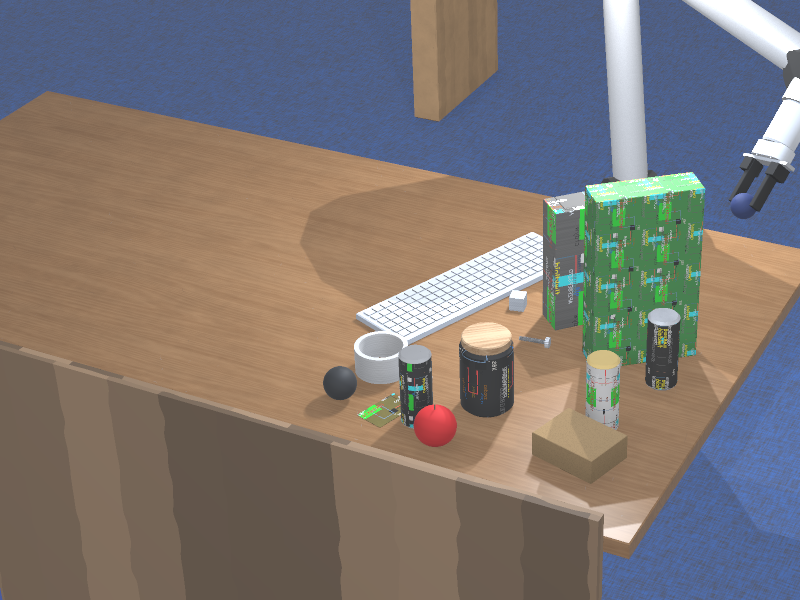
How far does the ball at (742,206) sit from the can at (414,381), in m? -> About 0.60 m
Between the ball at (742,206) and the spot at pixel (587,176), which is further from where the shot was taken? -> The spot at pixel (587,176)
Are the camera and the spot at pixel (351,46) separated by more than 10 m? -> No
